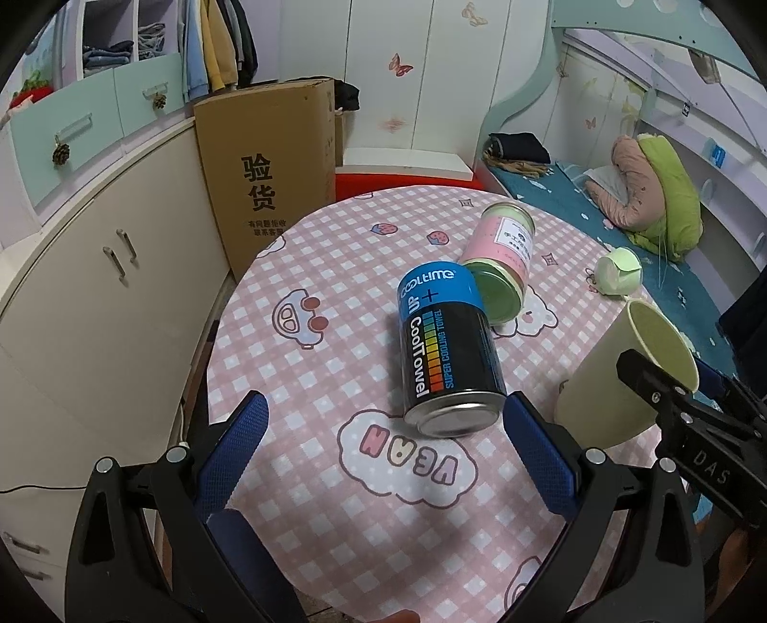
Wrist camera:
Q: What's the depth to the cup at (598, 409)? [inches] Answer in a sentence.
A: From the viewpoint of this photo, the cup at (598, 409) is 5.6 in away.
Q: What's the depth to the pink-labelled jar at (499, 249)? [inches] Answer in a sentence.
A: From the viewpoint of this photo, the pink-labelled jar at (499, 249) is 9.1 in away.
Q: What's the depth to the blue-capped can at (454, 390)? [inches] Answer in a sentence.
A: From the viewpoint of this photo, the blue-capped can at (454, 390) is 5.9 in away.
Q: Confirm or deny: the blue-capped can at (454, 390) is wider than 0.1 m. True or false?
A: False
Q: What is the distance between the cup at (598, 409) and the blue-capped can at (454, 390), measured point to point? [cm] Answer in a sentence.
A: A string stretched from the cup at (598, 409) to the blue-capped can at (454, 390) would measure 9.8 cm.
